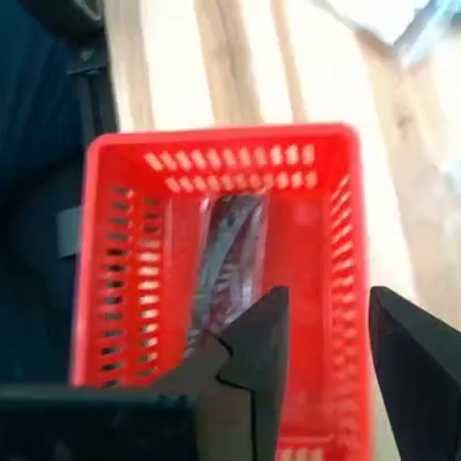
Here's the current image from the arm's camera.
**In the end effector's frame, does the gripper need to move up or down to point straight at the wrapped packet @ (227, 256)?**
Move down.

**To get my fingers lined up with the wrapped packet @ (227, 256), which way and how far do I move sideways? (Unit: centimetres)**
Just about 4.3 centimetres left.

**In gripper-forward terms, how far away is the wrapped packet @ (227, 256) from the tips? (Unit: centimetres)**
Looks like 9.7 centimetres.

